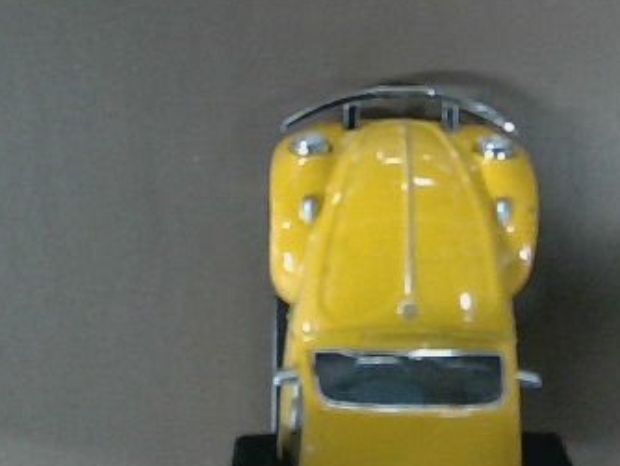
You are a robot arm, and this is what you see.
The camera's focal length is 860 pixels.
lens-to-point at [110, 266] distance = 7.0 inches
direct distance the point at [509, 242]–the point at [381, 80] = 1.8 inches
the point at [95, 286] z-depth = 7.0 inches
